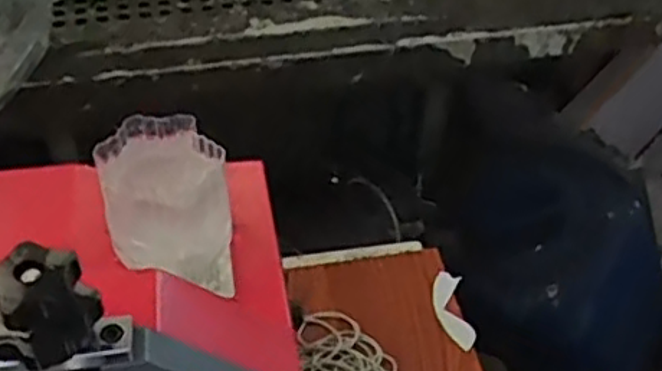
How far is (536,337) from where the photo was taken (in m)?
1.33

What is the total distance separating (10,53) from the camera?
80.6 cm

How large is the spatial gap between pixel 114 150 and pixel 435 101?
0.83 m

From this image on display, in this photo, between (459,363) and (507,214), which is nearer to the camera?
(459,363)

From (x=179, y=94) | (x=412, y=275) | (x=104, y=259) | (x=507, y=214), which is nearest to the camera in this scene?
(x=104, y=259)

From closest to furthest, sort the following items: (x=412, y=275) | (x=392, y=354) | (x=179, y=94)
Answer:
(x=392, y=354), (x=412, y=275), (x=179, y=94)

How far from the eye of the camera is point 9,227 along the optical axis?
0.53 metres

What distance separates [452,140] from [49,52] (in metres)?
0.68

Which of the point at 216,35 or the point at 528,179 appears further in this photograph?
the point at 528,179

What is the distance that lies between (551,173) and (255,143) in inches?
17.93

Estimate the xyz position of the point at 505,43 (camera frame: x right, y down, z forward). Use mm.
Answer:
(193, -156, 901)

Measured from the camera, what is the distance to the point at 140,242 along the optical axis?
0.49 metres

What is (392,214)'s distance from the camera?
128.3 cm

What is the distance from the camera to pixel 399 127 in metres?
1.33

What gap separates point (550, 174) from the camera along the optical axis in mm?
1261

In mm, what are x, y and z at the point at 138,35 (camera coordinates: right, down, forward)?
(-205, -161, 882)

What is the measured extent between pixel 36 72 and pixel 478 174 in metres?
0.75

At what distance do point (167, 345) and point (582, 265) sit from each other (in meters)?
0.96

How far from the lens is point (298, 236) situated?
4.190 feet

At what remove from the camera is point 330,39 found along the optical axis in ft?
2.89

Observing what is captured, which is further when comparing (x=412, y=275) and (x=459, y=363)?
(x=412, y=275)

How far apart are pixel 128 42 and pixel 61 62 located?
0.07 m

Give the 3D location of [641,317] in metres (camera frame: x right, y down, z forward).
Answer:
(0.537, 0.228, 1.411)
